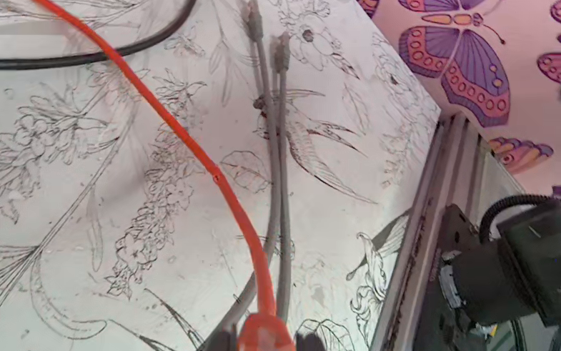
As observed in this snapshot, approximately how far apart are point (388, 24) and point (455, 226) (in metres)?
0.31

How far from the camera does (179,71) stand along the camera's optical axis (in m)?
0.37

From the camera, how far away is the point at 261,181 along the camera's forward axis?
38.2 centimetres

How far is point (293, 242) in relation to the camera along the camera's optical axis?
381 millimetres

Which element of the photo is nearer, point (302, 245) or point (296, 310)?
point (296, 310)

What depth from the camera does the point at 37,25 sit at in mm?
297

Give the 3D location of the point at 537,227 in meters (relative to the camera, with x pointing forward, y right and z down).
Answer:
(0.398, 0.201, 0.035)

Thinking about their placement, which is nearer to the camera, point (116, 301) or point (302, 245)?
point (116, 301)

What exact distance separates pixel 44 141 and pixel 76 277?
0.07 m

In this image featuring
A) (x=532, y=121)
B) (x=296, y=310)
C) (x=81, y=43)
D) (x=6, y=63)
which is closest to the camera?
(x=6, y=63)

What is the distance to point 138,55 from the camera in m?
0.34

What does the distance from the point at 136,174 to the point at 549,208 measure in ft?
1.05

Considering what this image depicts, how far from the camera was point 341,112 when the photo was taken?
50.2 centimetres

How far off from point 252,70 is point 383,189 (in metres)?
0.18

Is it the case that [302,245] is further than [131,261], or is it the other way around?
[302,245]

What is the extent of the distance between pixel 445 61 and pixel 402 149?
8.35 inches

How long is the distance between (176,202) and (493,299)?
11.54 inches

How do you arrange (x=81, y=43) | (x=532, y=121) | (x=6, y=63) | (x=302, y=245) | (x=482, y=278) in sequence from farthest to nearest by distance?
1. (x=532, y=121)
2. (x=482, y=278)
3. (x=302, y=245)
4. (x=81, y=43)
5. (x=6, y=63)

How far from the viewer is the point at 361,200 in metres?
0.46

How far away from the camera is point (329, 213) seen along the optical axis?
0.42 m

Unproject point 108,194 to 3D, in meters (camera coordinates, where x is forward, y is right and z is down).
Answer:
(0.290, -0.103, 0.009)

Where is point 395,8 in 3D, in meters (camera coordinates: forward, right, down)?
(0.682, 0.166, -0.231)

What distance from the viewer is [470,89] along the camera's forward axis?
699mm
